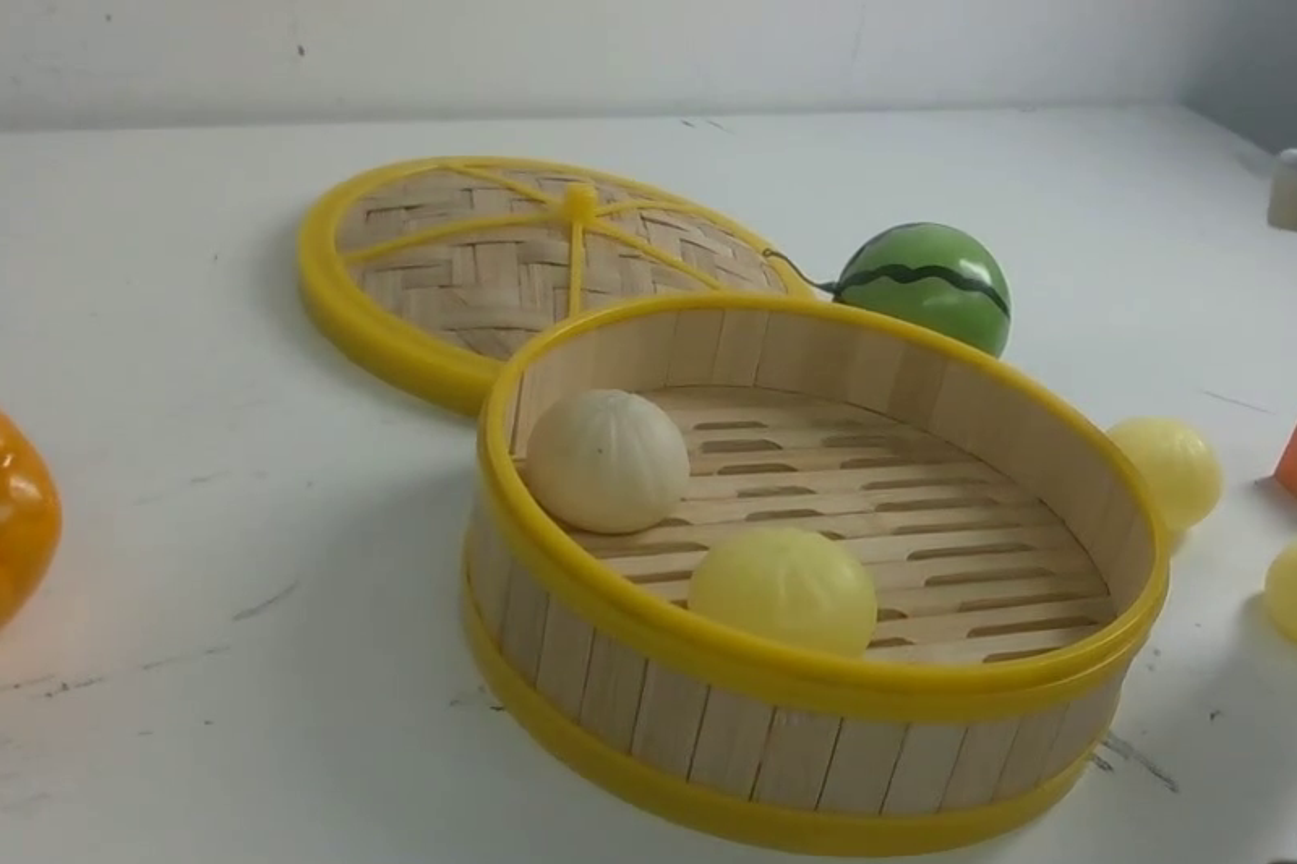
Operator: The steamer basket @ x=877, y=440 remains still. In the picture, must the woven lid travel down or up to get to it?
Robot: down
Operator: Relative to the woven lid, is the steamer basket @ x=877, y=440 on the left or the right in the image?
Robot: right
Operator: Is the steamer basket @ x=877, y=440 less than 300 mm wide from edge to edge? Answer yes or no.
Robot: Yes
